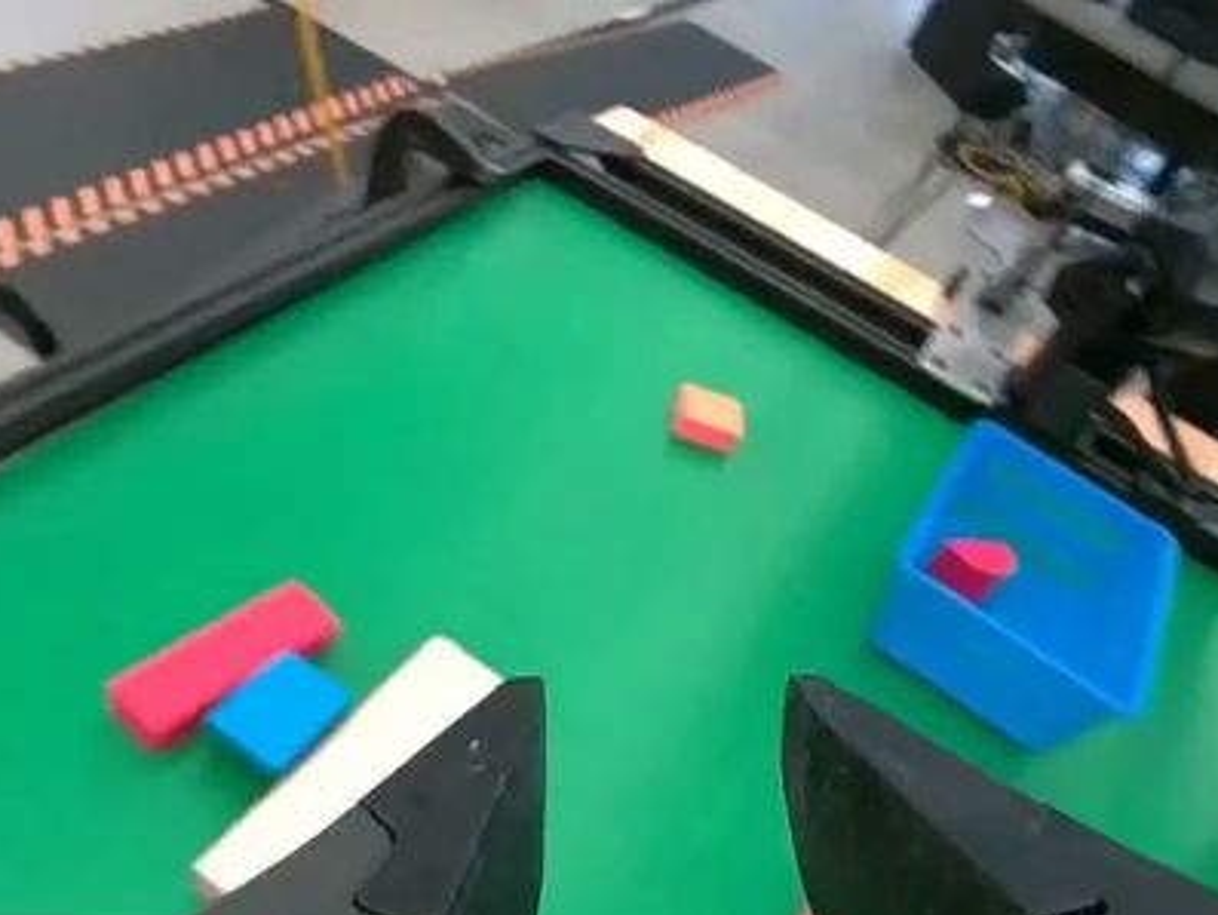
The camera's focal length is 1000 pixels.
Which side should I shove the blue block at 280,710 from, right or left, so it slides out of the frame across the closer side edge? Right
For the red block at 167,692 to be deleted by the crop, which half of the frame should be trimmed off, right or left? Left
